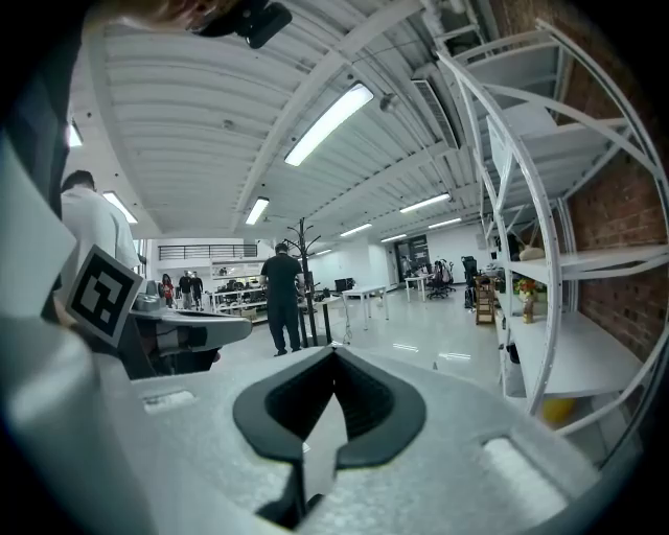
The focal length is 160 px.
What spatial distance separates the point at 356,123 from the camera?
153.6cm

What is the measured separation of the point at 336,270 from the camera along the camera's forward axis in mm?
5275

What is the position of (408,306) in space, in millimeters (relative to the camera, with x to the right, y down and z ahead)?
(1979, 1061, 4076)

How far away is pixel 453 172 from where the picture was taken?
101.87 inches

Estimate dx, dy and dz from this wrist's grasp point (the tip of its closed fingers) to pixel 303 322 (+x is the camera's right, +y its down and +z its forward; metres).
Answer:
(-0.520, 0.814, 2.318)

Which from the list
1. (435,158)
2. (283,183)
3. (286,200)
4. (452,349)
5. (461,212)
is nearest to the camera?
(452,349)

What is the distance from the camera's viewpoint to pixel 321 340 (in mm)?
2537

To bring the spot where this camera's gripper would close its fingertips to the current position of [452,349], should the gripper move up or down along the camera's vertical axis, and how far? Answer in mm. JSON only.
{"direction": "down", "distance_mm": 951}

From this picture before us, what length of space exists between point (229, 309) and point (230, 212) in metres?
2.536

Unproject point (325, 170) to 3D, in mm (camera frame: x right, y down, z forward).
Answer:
(-186, -1661, 2427)

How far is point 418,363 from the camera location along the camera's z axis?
58.54 inches

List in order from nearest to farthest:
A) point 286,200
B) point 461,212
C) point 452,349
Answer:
point 452,349 < point 286,200 < point 461,212

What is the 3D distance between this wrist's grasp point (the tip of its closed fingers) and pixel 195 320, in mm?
134

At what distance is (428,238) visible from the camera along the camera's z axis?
16.205 ft

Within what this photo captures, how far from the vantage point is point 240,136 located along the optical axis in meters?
1.398

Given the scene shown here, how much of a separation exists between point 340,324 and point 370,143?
3.426 meters

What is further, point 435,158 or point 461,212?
point 461,212

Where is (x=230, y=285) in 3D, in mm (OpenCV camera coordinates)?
(-2752, 453, 3633)

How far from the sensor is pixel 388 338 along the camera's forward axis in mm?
2330

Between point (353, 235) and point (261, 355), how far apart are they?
4070mm

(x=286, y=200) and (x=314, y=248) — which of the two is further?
(x=314, y=248)

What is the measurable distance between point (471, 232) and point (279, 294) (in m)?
5.970

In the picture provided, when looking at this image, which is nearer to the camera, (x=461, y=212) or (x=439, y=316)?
(x=439, y=316)

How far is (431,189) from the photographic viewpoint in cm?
330.9

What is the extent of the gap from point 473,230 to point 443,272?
1.853 metres

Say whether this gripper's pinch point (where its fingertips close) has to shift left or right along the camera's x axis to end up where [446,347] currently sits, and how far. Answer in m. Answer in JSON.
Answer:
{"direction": "right", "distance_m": 1.410}

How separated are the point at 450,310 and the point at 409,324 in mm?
1193
